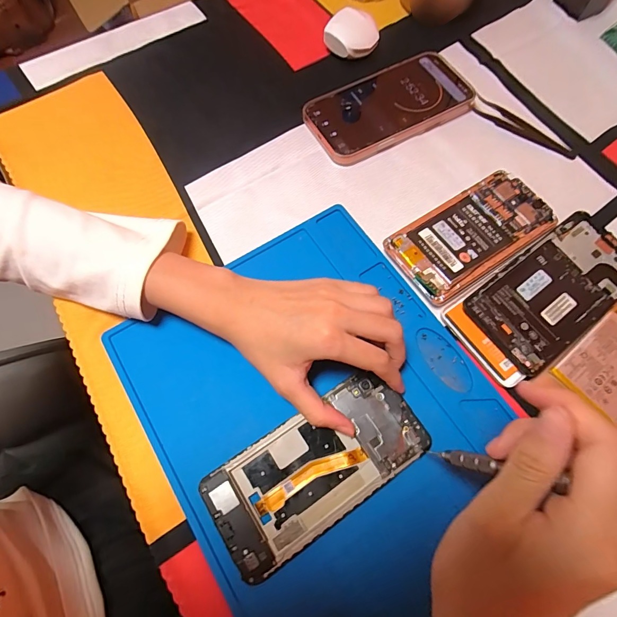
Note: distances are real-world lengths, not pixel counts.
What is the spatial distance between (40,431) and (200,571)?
0.34 metres

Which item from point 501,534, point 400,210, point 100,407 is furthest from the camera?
point 400,210

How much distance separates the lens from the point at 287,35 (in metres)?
0.43

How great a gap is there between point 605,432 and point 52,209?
36.1 centimetres

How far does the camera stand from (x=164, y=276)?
0.26m

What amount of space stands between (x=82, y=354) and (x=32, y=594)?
0.609 feet

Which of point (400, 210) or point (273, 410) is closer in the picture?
point (273, 410)

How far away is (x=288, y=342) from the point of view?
245 millimetres

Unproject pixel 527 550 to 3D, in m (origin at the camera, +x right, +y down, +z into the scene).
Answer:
(0.086, 0.095, 0.146)

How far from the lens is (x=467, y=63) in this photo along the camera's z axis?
0.41 metres

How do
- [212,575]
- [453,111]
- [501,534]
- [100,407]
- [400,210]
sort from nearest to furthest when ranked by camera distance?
[501,534], [212,575], [100,407], [400,210], [453,111]

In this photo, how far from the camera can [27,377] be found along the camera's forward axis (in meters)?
0.43

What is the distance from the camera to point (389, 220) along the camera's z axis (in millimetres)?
332

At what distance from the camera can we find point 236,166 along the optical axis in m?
0.35

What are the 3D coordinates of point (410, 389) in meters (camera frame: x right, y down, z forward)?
(0.076, 0.061, 0.278)

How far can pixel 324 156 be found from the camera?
35.8 cm

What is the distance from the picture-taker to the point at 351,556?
0.24 m

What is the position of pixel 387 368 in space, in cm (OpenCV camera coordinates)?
(5.2, 3.9, 24.5)

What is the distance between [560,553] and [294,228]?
0.27m

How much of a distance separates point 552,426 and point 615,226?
269mm

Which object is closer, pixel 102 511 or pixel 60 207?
pixel 60 207

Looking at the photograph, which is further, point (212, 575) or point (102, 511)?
point (102, 511)

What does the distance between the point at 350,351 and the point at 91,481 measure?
33.2 centimetres
